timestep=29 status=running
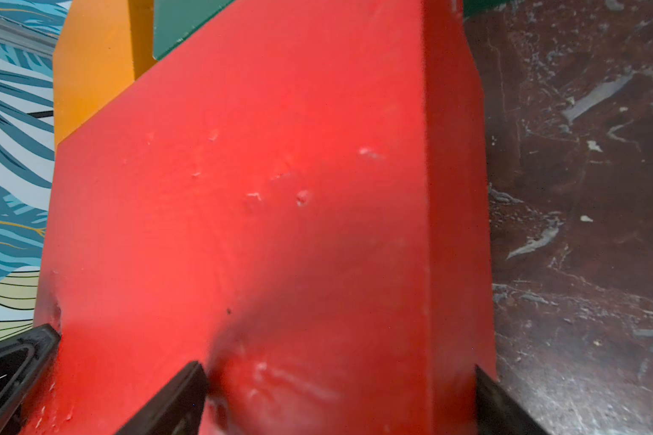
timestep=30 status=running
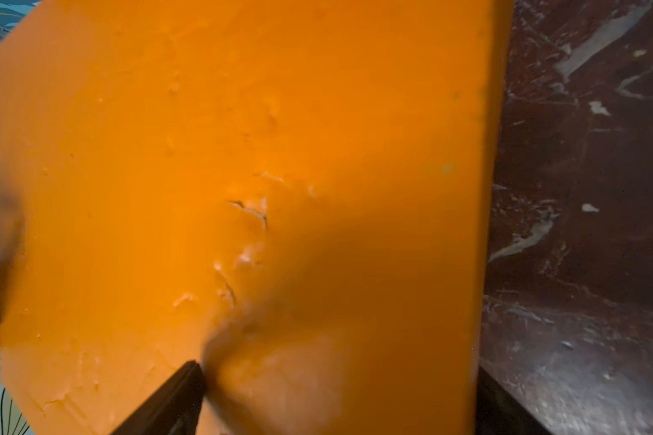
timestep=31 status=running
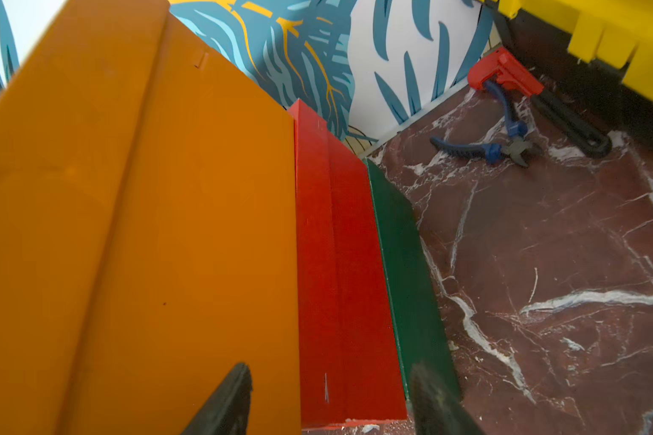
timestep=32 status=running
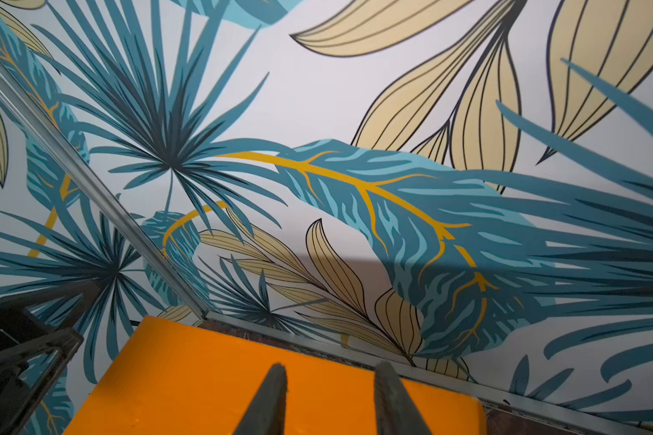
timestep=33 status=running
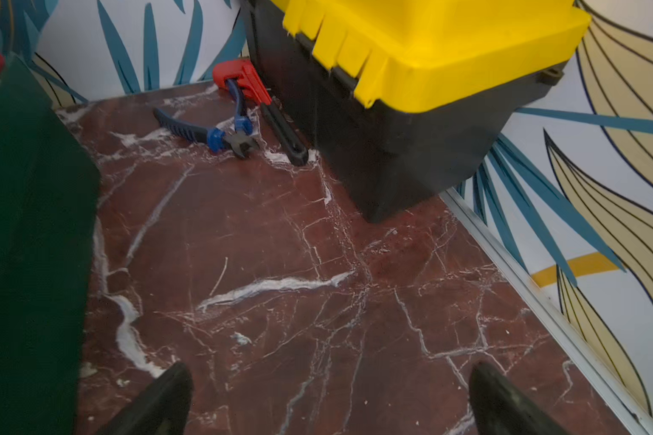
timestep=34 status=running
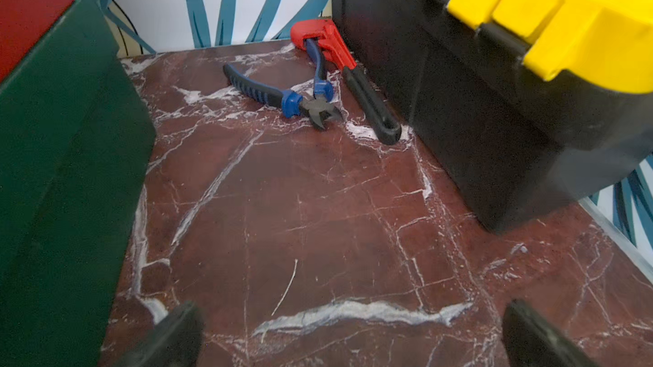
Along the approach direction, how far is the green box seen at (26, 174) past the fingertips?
50 millimeters.
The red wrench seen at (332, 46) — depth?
363 millimeters.
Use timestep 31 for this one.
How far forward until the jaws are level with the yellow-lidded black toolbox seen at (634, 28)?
145 millimeters.
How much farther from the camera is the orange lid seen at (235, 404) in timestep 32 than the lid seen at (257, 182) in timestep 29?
146 millimeters.
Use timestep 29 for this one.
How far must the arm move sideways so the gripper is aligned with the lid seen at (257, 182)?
Left 22 millimeters.
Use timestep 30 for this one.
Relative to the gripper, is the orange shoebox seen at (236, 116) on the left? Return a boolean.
True
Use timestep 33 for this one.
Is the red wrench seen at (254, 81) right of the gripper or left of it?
Left.
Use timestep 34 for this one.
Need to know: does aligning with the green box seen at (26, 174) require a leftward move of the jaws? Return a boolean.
True
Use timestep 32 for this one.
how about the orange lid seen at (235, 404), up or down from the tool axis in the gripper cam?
Down.
